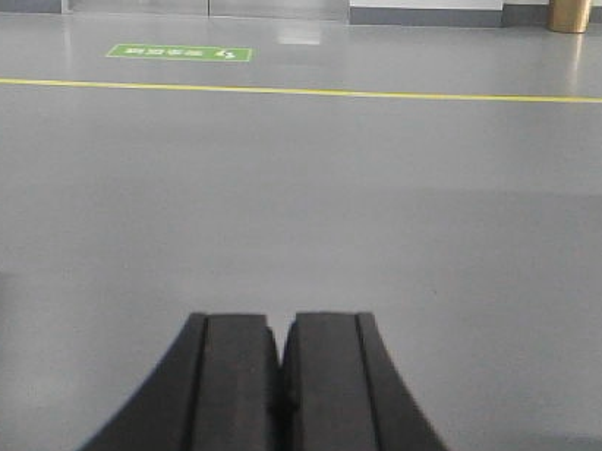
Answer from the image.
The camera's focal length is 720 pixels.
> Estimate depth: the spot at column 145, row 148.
8.3 feet
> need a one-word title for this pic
Floor
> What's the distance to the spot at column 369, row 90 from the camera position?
10.6 feet
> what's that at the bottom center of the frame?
dark gripper fingers
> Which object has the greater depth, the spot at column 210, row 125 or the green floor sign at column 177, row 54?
the green floor sign at column 177, row 54
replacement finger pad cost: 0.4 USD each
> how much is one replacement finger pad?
0.4 USD
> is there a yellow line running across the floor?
yes, there is
